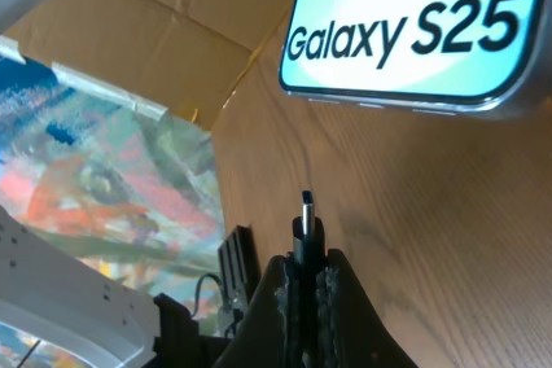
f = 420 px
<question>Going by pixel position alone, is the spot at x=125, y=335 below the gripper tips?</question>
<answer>Yes.</answer>
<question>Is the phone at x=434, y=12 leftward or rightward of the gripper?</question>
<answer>Confirmed: right.</answer>
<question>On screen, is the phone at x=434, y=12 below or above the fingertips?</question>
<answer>In the image, the phone at x=434, y=12 is above the fingertips.</answer>
